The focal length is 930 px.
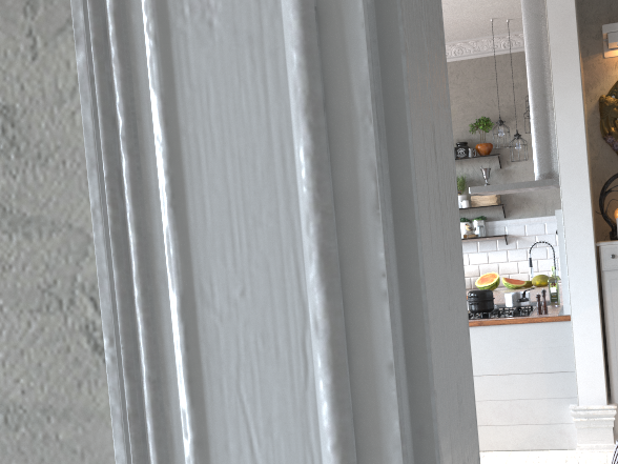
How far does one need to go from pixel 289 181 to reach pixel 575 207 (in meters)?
5.41

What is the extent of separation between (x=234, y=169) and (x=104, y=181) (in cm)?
9

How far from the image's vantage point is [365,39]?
564mm

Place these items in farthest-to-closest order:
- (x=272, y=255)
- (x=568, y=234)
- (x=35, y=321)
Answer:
(x=568, y=234) > (x=35, y=321) > (x=272, y=255)

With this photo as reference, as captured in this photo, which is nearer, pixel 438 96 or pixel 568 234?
pixel 438 96

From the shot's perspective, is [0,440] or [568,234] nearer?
[0,440]

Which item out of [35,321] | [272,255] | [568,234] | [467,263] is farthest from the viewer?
[467,263]

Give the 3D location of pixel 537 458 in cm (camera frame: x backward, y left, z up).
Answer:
(-567, -141, -140)

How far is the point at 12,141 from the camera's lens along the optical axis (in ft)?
2.17

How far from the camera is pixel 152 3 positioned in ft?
1.97

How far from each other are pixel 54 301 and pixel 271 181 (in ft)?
0.62

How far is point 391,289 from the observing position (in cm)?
56

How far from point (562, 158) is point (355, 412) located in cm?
543

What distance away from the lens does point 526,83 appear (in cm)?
917

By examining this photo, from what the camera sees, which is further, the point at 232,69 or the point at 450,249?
the point at 450,249

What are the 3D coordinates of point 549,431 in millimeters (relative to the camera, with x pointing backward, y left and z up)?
(-5840, -1525, -1268)

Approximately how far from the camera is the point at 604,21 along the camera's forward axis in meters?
6.11

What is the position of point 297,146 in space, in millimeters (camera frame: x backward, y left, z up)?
(-572, 7, 52)

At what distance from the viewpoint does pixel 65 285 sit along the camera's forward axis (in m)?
0.65

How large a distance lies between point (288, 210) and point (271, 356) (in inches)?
3.6

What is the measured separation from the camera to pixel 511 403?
5.91 m

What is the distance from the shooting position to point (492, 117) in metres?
9.27

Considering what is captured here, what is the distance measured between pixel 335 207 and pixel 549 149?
679 cm
